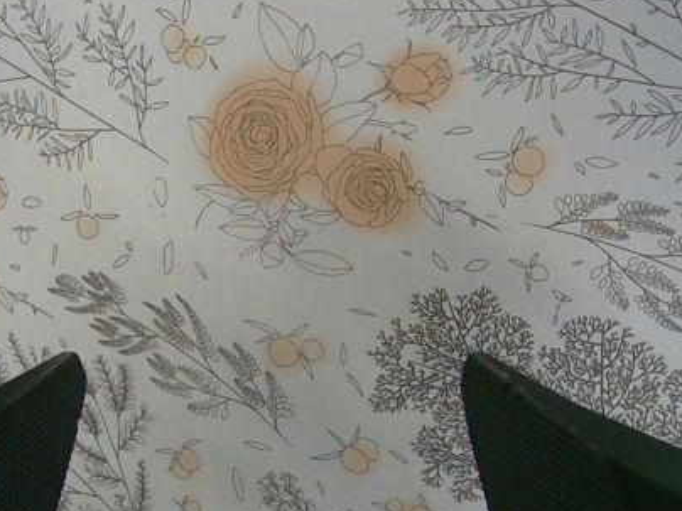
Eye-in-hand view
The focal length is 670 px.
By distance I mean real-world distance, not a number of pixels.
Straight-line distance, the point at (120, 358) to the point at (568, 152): 177 mm.
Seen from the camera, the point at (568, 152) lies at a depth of 220 mm.
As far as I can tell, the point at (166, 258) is 244 mm from the camera.
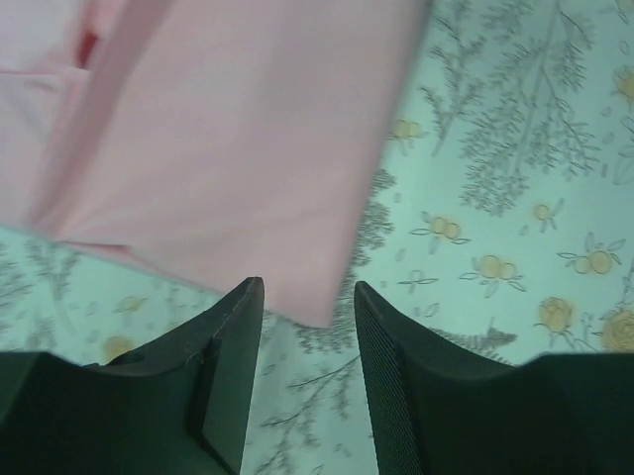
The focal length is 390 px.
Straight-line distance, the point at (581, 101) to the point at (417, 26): 104 mm.
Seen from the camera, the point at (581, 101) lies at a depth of 221 mm.
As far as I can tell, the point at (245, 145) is 230 mm from the camera.
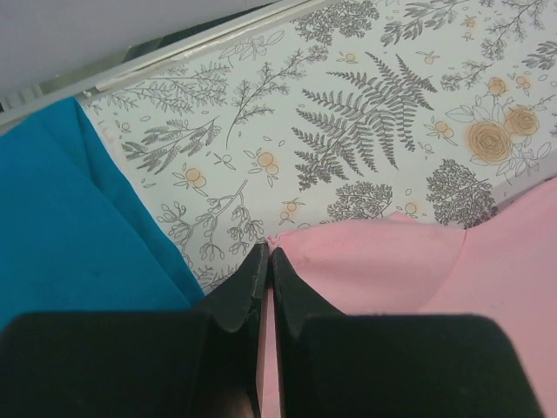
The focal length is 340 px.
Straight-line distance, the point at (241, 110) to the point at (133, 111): 86 mm.
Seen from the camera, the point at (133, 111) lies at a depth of 272 mm.
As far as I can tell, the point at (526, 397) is 29 mm from the camera.
